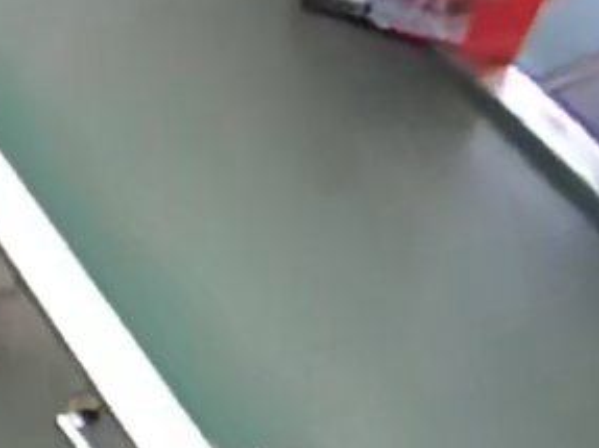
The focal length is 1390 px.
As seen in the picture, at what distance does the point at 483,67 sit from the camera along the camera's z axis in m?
1.257

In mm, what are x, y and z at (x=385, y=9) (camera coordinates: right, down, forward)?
(73, -189, 1241)

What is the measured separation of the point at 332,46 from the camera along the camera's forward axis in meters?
1.239

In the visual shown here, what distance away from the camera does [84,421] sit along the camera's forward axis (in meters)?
0.912

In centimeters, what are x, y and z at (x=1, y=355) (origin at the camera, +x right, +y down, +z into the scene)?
(-20.1, 8.9, 92.5)

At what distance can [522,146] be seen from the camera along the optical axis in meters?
1.184

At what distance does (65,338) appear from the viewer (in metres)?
0.943

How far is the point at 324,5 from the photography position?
4.014 ft

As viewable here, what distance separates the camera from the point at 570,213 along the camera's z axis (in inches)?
45.60

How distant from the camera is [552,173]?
1.170m

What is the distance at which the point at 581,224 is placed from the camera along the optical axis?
1.154 metres
